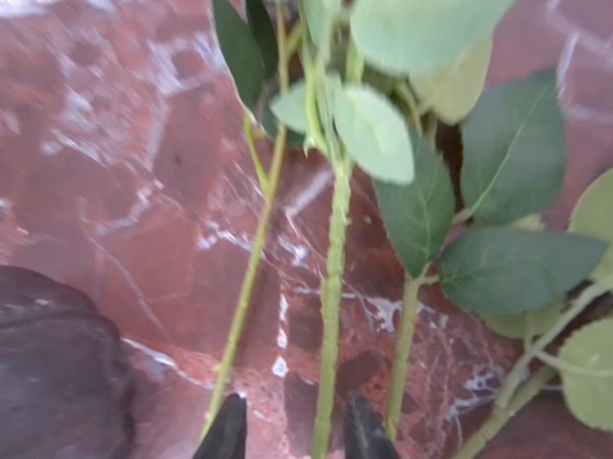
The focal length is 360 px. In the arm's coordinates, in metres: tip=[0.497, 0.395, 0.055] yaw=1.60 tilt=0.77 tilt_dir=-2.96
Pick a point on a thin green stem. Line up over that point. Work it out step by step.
Thin green stem: pixel (327, 312)
Going straight down, the gripper lands at: (302, 385)
Offset right in the image ≈ 0.010 m
Offset up in the image ≈ 0.024 m
Image right, in the arm's axes = (cos(yaw), sin(yaw)) = (cos(1.60), sin(1.60)) = (-0.029, 1.000)
Image up, in the arm's axes = (-sin(yaw), cos(yaw)) = (-1.000, -0.029)
Move = offset right · image right + offset up · image up = 0.010 · (-0.029, 1.000) + 0.024 · (-1.000, -0.029) = (-0.024, 0.009) m
Goal = tip + move = (0.497, 0.395) + (-0.024, 0.009) = (0.473, 0.404) m
Length of the move = √((-0.024)² + 0.009²) = 0.026 m
Lined up before the move (within 0.02 m)? 0.026 ≥ 0.02, so no
